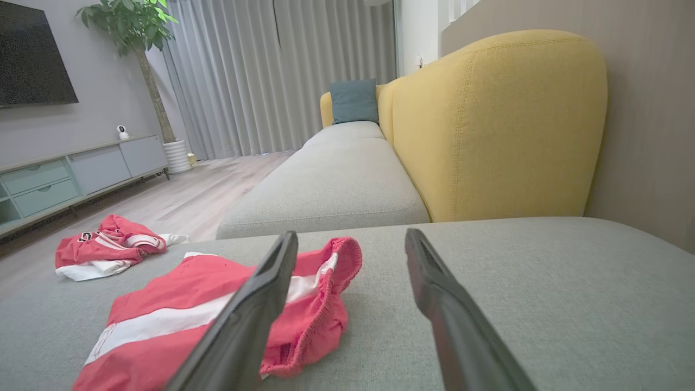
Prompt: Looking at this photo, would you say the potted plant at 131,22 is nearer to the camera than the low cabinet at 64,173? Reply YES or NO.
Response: NO

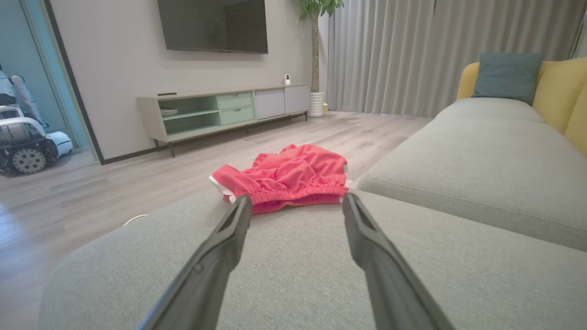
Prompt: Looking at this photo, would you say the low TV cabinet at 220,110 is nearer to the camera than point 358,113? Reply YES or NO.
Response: YES

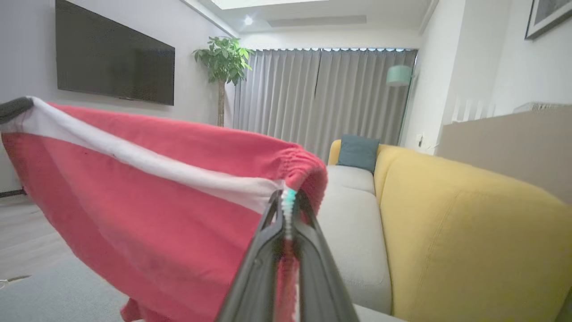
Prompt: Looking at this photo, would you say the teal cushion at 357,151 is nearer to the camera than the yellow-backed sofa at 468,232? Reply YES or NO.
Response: NO

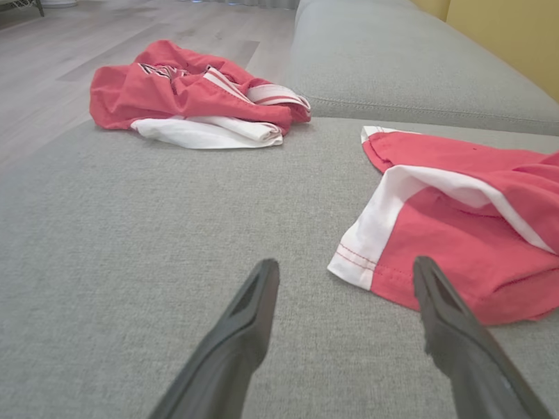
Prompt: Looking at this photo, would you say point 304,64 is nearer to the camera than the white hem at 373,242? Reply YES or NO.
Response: NO

